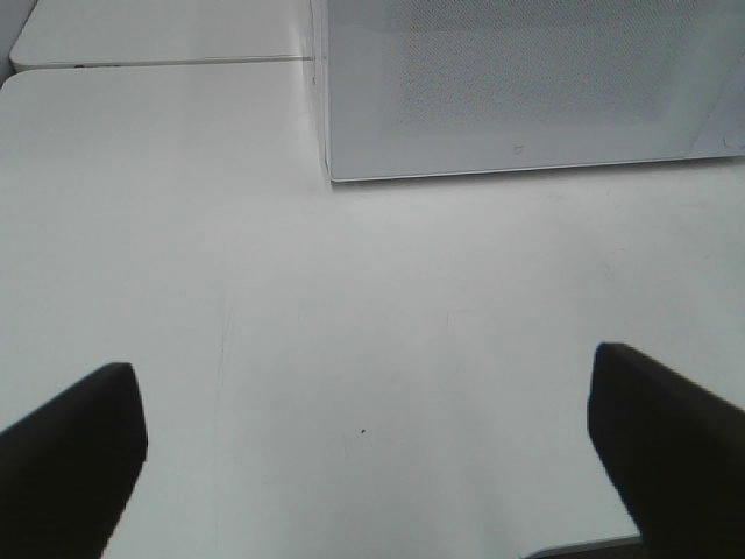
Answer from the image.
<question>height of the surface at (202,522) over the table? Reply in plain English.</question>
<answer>It's 0.000 m up.</answer>
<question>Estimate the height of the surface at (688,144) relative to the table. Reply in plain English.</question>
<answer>It's 0.033 m up.</answer>
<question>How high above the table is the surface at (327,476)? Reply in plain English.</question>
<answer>It's 0.000 m up.</answer>
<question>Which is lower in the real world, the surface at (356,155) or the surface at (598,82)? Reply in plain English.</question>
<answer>It's the surface at (356,155).</answer>
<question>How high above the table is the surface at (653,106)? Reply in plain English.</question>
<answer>Its height is 0.080 m.</answer>
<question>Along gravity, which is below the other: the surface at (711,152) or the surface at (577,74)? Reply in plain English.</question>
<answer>The surface at (711,152) is lower.</answer>
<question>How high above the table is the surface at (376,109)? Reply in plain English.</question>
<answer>It's 0.098 m up.</answer>
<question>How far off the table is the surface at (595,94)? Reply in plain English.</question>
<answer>Its height is 0.097 m.</answer>
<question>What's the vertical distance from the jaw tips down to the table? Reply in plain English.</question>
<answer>The drop is 0.257 m.</answer>
